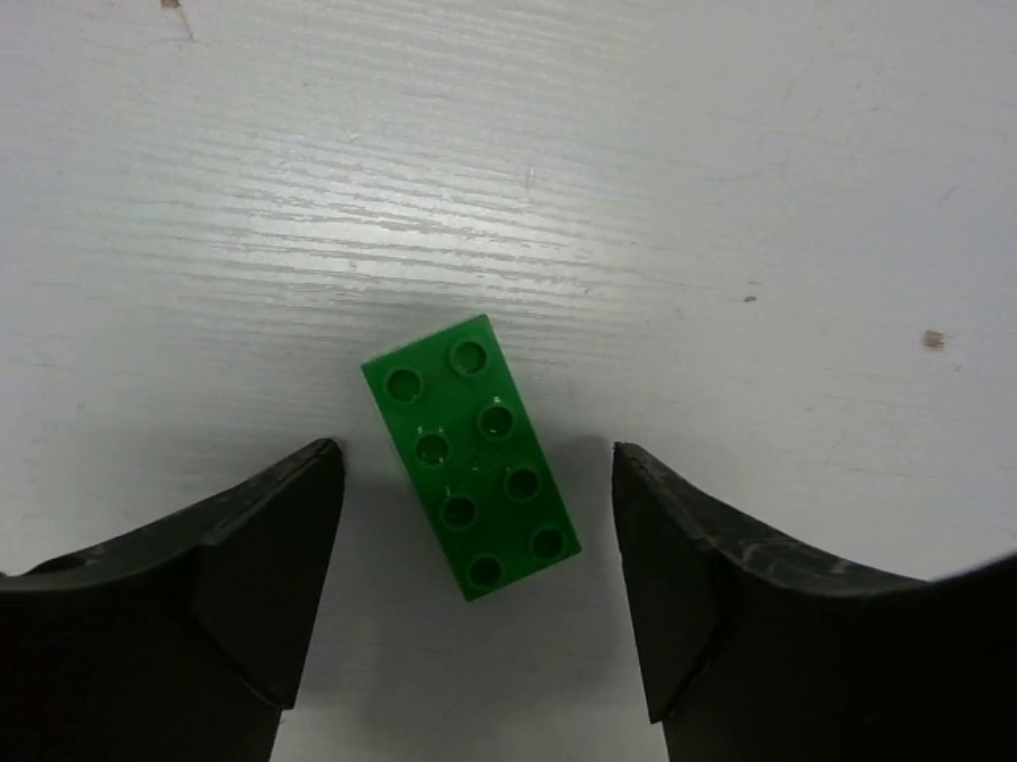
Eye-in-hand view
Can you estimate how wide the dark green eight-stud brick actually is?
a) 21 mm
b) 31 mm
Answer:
b
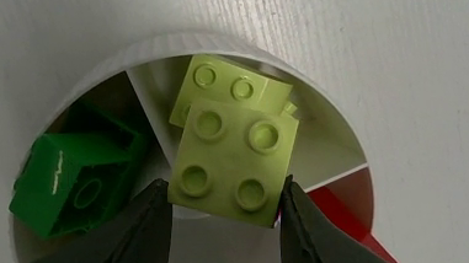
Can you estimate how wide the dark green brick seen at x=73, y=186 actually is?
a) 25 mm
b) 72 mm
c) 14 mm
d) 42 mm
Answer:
d
